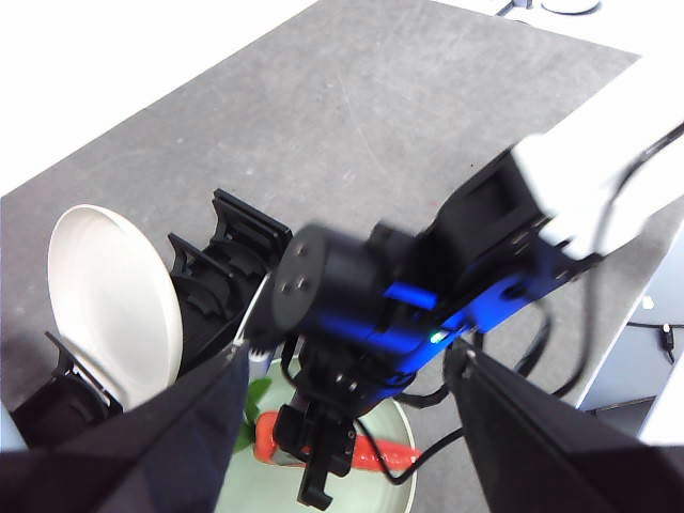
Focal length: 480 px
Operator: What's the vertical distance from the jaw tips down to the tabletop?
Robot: ~33.3 cm
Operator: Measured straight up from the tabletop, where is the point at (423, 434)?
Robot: ~0.0 cm
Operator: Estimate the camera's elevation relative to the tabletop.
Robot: ~45.4 cm
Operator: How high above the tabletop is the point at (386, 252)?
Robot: ~25.4 cm
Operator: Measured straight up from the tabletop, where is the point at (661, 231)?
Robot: ~0.0 cm
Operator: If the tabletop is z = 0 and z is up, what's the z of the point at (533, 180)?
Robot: ~28.6 cm
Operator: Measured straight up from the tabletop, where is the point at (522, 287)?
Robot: ~23.1 cm
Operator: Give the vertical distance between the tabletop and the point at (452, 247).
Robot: ~25.4 cm
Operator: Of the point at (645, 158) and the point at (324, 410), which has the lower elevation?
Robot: the point at (324, 410)
